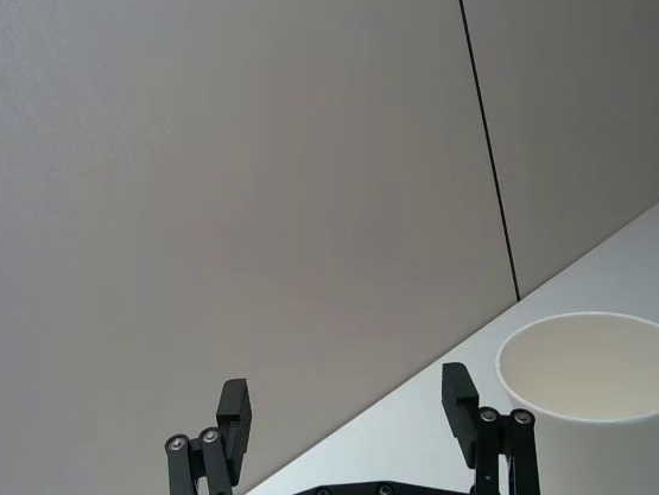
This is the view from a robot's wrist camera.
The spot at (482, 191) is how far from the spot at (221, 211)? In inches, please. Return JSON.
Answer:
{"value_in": 10.2}
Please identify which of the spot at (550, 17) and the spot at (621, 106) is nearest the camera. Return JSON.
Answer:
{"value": "spot at (550, 17)"}
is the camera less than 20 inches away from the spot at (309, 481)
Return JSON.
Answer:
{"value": true}
